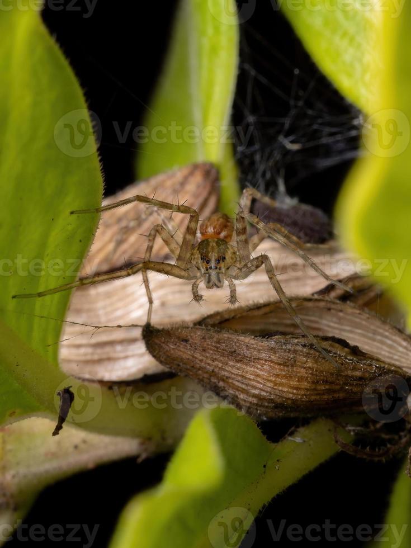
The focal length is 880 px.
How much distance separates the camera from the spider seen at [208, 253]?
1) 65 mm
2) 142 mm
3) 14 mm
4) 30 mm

1) 65 mm

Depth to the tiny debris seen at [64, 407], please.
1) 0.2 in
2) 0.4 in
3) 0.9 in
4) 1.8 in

4) 1.8 in

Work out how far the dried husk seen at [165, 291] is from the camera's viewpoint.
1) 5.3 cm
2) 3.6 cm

1) 5.3 cm

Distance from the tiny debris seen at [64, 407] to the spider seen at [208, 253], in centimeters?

2.4 cm

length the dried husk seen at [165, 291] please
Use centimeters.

1.7 cm

